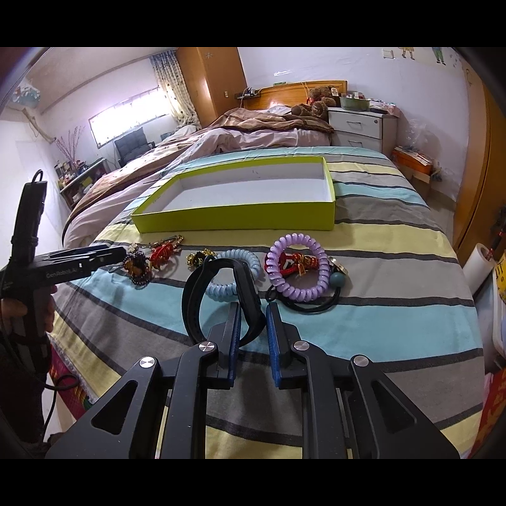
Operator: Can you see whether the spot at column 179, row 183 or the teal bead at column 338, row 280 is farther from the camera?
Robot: Of the spot at column 179, row 183 and the teal bead at column 338, row 280, the one farther from the camera is the spot at column 179, row 183.
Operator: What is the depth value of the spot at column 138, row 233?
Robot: The distance between the lens and the spot at column 138, row 233 is 10.8 inches.
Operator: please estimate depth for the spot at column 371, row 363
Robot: The z-distance from the camera to the spot at column 371, row 363 is 2.3 inches.
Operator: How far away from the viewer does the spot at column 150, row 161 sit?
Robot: From the lens, the spot at column 150, row 161 is about 45.4 inches away.
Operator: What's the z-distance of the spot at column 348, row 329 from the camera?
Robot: The distance from the camera to the spot at column 348, row 329 is 4.6 inches.
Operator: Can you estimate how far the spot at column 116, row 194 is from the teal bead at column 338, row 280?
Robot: The vector from the teal bead at column 338, row 280 to the spot at column 116, row 194 has a length of 34.3 inches.
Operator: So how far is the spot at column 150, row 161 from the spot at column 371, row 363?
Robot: The 3D distance between the spot at column 150, row 161 and the spot at column 371, row 363 comes to 61.0 inches.
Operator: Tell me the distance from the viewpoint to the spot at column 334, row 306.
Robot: The depth of the spot at column 334, row 306 is 5.2 inches.
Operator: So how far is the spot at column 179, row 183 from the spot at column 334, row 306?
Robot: Straight-line distance, the spot at column 179, row 183 to the spot at column 334, row 306: 14.0 inches.
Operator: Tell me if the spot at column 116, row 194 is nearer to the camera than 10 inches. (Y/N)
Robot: N
